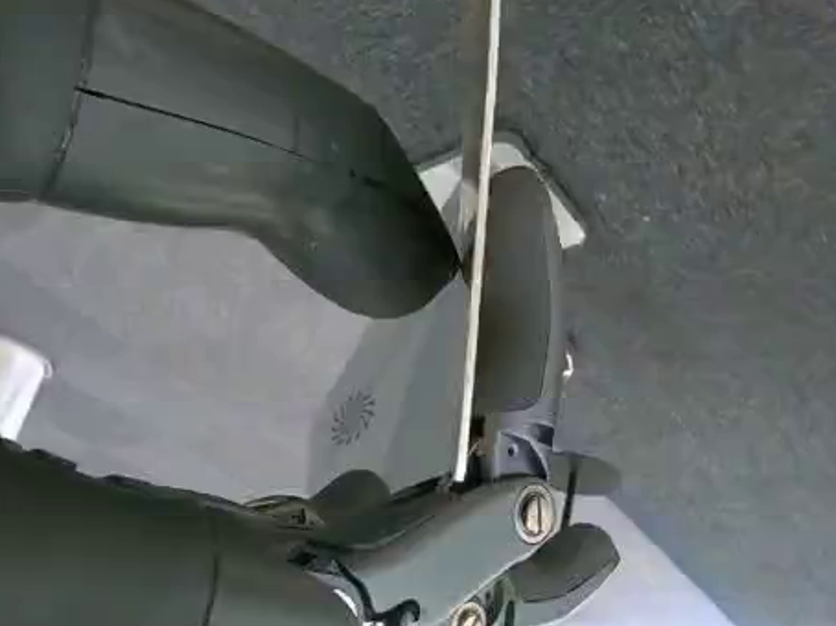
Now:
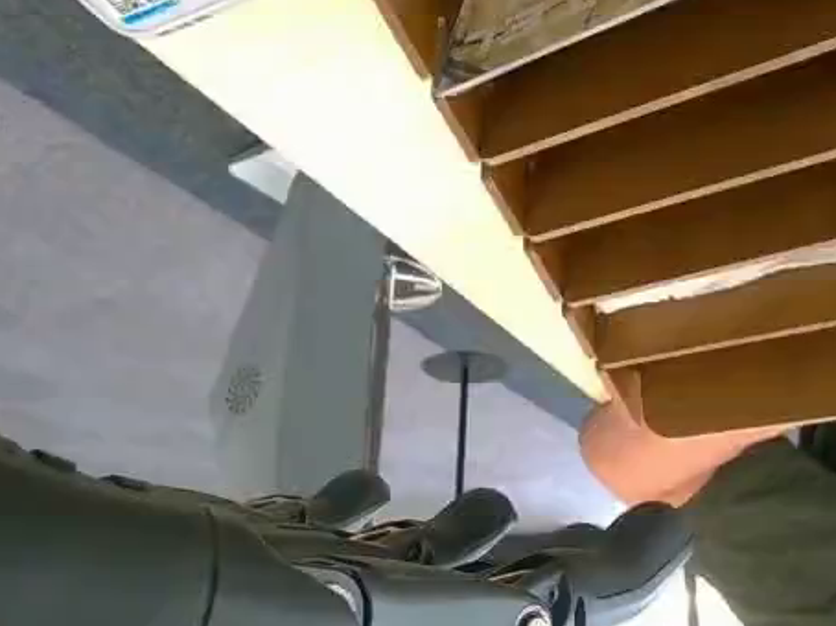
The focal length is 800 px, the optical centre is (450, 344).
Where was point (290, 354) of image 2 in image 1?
[413, 385]
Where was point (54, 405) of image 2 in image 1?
[134, 452]
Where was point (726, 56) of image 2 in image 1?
out of view
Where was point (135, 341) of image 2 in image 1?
[231, 390]
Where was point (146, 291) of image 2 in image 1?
[254, 333]
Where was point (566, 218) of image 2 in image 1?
out of view
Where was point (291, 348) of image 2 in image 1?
[416, 379]
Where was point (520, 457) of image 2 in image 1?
[609, 595]
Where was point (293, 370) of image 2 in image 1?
[414, 405]
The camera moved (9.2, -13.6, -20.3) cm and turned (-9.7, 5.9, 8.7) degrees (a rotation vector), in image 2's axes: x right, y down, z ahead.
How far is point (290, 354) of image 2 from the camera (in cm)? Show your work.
Match in image 1: (413, 385)
Lens distortion: small
With the camera's turn undone = (413, 385) rotated by (9.7, -5.9, -8.7) degrees = (326, 261)
Shift in y = 261 - 354 = -93 px
Pixels from centre = 261 - 344 = -83 px
Depth = (focal length × move down - pixels from centre × move ahead) / shift = (800 × (-13.6) - (-83) × (-20.3)) / (-93) = (-10880 - 1684.9) / (-93) = -12564.9 / (-93) = 135.1 cm
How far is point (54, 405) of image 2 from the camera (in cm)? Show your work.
Match in image 1: (134, 452)
Lens distortion: small
With the camera's turn undone = (134, 452) rotated by (9.7, -5.9, -8.7) degrees = (50, 373)
Shift in y = 373 - 405 = -32 px
Pixels from centre = 373 - 344 = 29 px
Depth = (focal length × move down - pixels from centre × move ahead) / shift = (800 × (-13.6) - 29 × (-20.3)) / (-32) = (-10880 - (-588.7)) / (-32) = -10291.3 / (-32) = 321.6 cm
